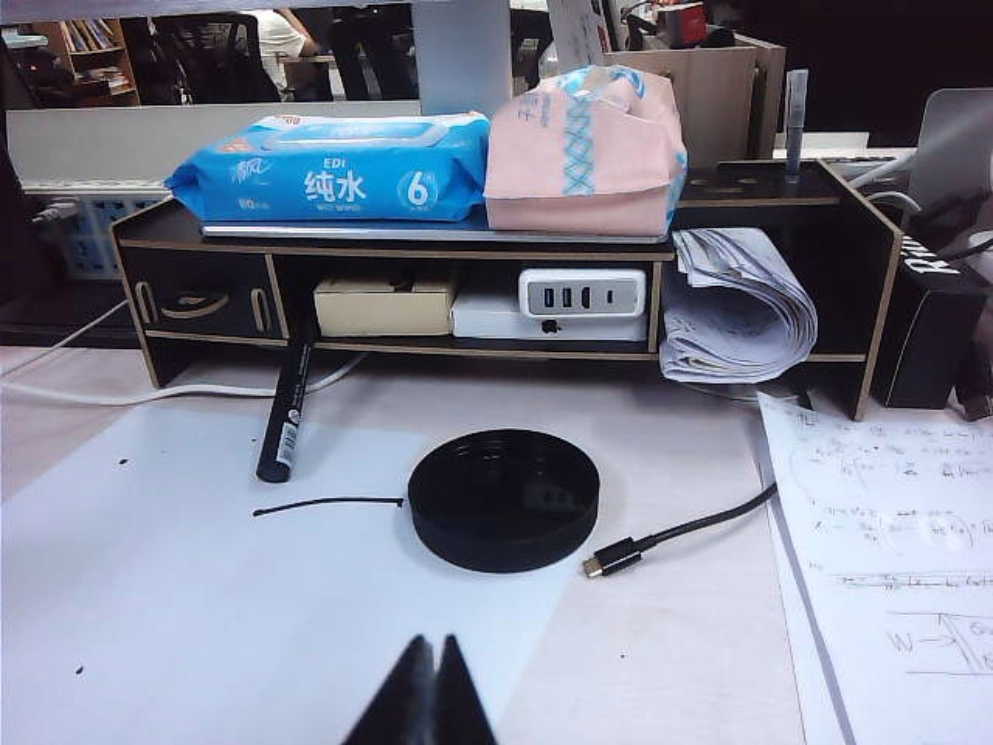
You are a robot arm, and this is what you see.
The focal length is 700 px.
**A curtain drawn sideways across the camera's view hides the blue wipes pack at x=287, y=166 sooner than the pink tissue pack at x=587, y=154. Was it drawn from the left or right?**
left

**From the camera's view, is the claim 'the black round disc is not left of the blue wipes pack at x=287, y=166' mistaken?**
no

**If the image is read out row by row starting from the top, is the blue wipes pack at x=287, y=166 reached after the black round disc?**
no

